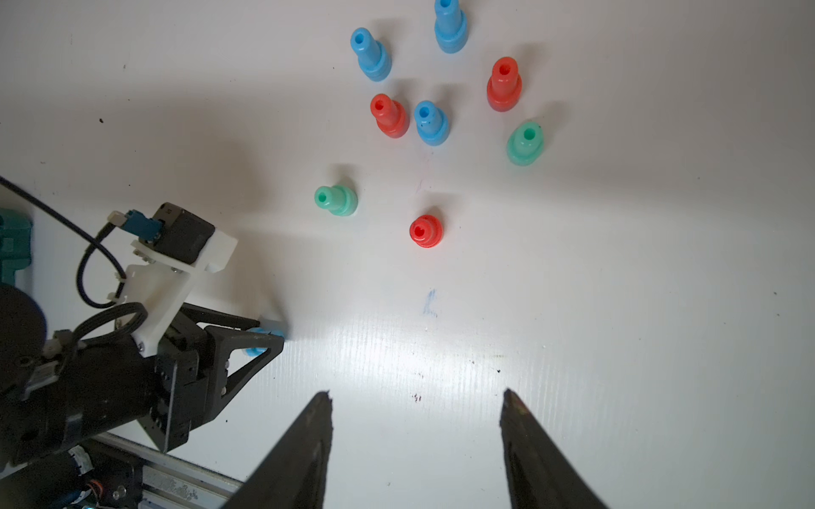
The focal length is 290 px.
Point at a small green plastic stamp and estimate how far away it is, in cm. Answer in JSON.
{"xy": [524, 145], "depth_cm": 19.8}
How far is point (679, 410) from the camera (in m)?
0.214
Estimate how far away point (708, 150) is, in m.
0.202
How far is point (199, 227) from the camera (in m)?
0.205
